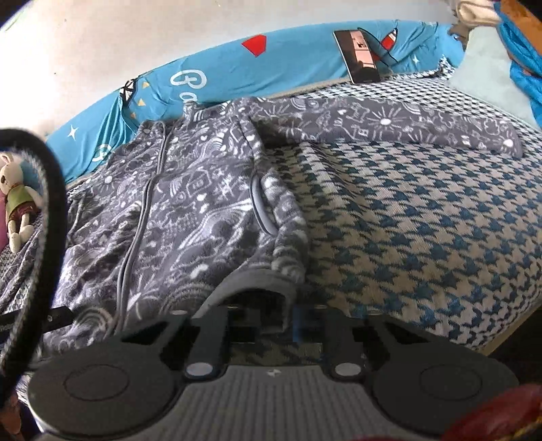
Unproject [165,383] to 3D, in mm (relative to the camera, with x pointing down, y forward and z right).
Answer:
(33, 46, -24)

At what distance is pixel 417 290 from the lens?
0.480 feet

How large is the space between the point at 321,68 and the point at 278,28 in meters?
0.168

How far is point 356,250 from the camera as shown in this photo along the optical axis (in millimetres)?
172

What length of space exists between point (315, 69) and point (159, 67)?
1.184 ft

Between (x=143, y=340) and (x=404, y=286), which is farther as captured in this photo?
(x=404, y=286)

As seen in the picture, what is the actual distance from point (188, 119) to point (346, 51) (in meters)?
0.378

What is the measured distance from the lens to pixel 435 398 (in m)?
0.037

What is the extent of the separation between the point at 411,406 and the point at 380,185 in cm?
21.2

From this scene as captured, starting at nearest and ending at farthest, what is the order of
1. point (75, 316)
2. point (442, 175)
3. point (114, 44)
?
point (75, 316)
point (442, 175)
point (114, 44)

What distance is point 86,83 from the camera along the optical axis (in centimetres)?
45.5

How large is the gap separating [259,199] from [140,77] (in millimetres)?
517

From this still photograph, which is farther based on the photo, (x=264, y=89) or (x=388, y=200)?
(x=264, y=89)

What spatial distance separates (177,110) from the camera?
1.599 feet

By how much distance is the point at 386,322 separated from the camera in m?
0.074

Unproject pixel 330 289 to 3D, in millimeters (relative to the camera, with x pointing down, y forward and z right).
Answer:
(35, 159, 38)

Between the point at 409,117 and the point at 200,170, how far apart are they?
0.270 metres

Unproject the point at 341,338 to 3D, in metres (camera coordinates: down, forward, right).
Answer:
(0.030, 0.068, 0.020)

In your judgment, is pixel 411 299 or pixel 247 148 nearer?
pixel 411 299

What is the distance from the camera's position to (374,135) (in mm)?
270

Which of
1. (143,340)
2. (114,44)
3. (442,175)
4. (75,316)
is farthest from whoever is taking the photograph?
(114,44)

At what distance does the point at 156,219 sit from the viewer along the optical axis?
250 millimetres

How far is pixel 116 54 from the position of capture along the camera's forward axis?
0.432 meters
